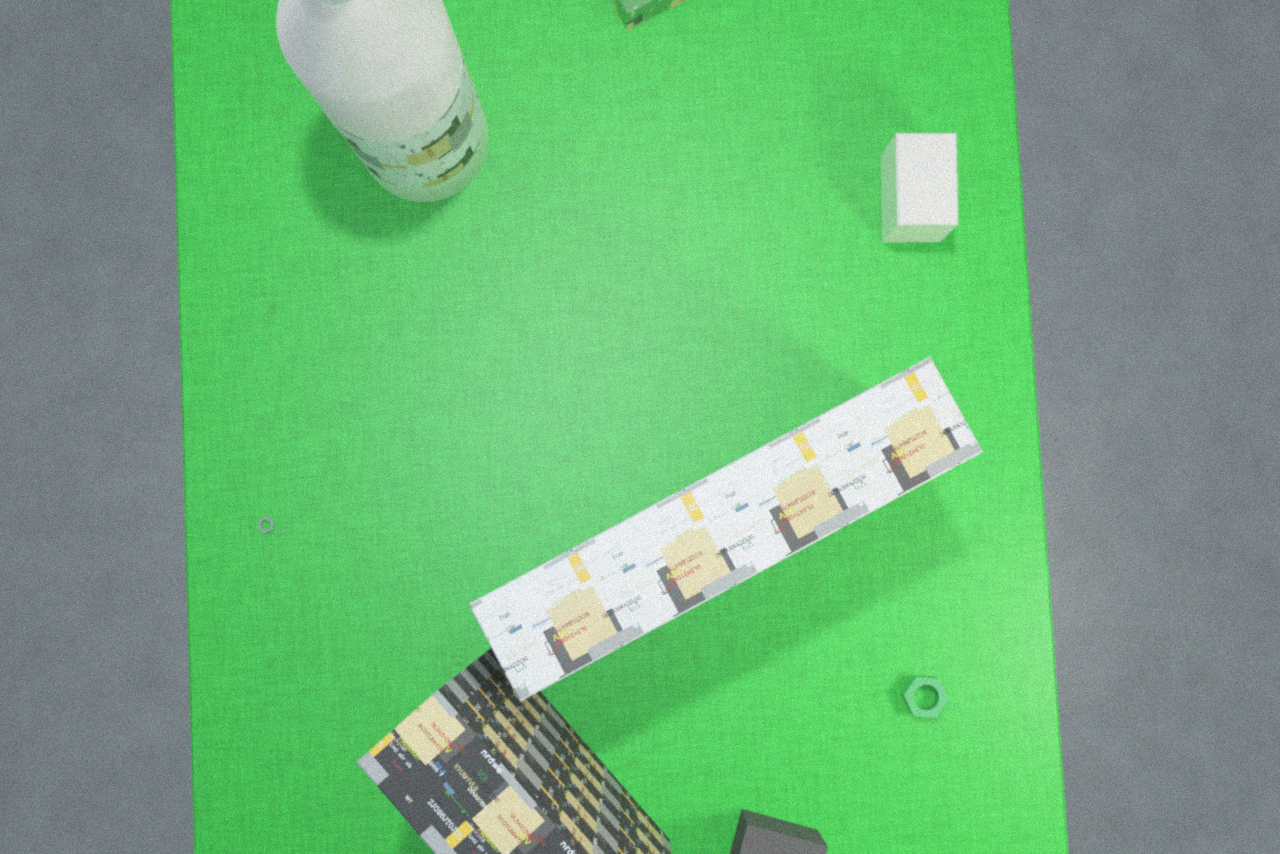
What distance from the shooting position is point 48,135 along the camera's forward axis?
73.49 inches

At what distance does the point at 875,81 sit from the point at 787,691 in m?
0.419

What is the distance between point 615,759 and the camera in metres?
0.968

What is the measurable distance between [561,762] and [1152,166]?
4.455 ft

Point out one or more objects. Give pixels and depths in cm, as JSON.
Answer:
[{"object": "block", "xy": [919, 187], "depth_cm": 93.5}]

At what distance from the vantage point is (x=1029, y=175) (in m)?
1.864

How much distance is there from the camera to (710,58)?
1.002 meters

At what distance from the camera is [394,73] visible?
29.62 inches

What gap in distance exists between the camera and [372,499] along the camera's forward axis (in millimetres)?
980

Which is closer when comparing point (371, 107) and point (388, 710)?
point (371, 107)

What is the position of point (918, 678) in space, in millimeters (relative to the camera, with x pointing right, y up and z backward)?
(183, -165, -958)

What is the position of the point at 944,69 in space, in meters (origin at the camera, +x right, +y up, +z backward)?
(0.209, 0.245, -1.001)

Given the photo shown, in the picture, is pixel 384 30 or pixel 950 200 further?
pixel 950 200

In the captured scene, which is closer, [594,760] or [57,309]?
[594,760]

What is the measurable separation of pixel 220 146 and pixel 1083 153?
1.229 m

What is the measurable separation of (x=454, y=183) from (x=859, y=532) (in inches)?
14.06

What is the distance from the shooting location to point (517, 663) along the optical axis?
2.541 ft

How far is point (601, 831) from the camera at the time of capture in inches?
30.26
